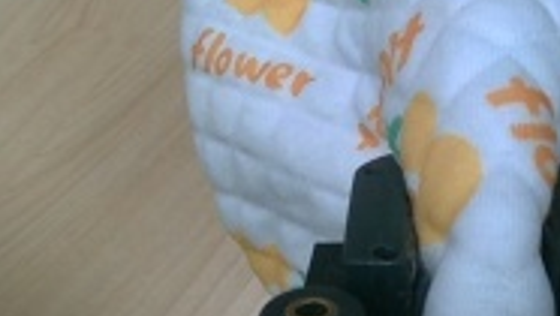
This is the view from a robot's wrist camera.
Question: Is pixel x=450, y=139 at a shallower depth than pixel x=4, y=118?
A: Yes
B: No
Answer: A

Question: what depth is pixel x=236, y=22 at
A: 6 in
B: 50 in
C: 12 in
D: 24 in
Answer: A

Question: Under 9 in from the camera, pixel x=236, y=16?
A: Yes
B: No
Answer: A

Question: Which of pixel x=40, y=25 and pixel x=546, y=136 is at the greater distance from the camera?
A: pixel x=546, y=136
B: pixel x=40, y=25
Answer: B

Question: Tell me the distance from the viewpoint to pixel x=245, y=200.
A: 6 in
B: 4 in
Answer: A

